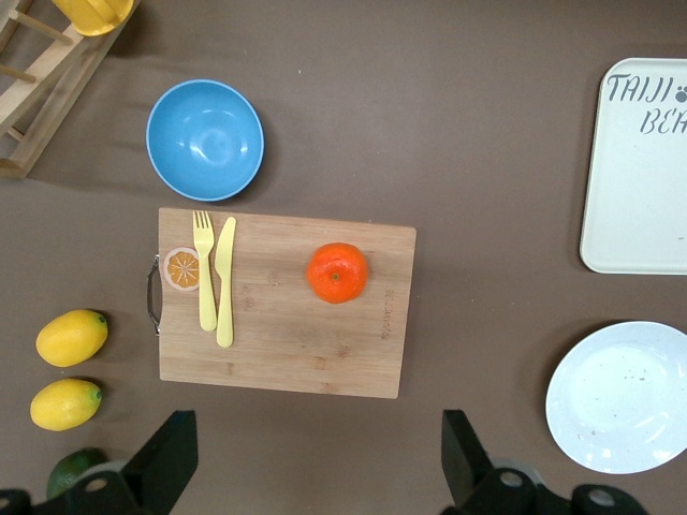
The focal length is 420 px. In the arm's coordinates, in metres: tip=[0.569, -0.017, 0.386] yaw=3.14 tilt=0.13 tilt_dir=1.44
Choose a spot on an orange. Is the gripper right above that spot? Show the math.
Orange: pixel (337, 268)
Spot straight below the gripper: (342, 255)
Error right in the image ≈ -0.006 m
Error up in the image ≈ -0.014 m
Image right, in the arm's axes = (cos(yaw), sin(yaw)) = (cos(3.14), sin(3.14)) = (-1.000, 0.002)
Image up, in the arm's axes = (-sin(yaw), cos(yaw)) = (-0.002, -1.000)
Move = error right · image right + error up · image up = -0.006 · (-1.000, 0.002) + (-0.014) · (-0.002, -1.000) = (0.006, 0.014) m
Goal = tip + move = (0.569, -0.017) + (0.006, 0.014) = (0.575, -0.003) m
Distance to move = √(0.006² + 0.014²) = 0.015 m
Lined up (within 0.02 m)? 0.015 < 0.02, so yes
